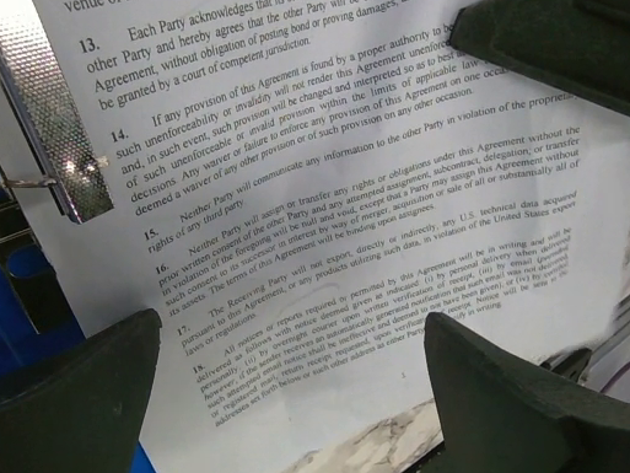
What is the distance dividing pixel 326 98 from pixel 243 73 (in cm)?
3.2

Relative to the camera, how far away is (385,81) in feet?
0.569

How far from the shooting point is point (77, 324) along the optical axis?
138 millimetres

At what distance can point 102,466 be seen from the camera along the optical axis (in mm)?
105

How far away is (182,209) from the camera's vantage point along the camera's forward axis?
0.481 feet

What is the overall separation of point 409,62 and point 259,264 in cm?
8.9

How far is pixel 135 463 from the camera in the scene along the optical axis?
0.167 meters

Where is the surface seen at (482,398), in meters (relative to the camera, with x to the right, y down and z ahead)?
(0.035, 0.034, 0.099)

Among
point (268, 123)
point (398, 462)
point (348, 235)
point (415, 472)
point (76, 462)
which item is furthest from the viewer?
point (415, 472)

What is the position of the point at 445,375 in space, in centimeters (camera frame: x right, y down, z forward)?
(3.4, 3.7, 12.6)

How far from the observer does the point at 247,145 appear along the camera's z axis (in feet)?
0.504

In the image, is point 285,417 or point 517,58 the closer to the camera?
point 517,58

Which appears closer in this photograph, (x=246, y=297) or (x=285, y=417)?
(x=246, y=297)

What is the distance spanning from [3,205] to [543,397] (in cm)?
12.2

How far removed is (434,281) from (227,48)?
13.9cm

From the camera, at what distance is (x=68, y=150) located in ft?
0.329

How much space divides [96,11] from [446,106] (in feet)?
0.411

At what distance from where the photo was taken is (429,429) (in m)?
0.327

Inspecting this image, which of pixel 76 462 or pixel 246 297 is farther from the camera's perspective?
pixel 246 297

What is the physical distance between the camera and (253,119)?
152mm

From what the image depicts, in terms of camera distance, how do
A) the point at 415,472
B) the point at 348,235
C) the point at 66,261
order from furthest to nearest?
the point at 415,472, the point at 348,235, the point at 66,261

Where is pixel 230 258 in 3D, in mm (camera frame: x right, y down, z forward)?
(-29, 8, 164)

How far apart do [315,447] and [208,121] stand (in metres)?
0.172
